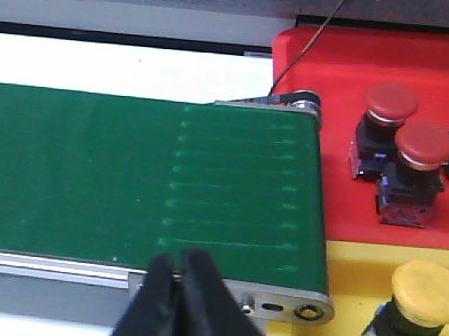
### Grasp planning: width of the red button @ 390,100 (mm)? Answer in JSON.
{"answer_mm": 36}

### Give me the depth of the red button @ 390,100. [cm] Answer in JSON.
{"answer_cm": 41.1}

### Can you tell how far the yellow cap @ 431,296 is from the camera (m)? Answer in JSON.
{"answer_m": 0.292}

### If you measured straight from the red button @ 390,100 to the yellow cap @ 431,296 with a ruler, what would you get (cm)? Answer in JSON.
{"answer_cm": 16.4}

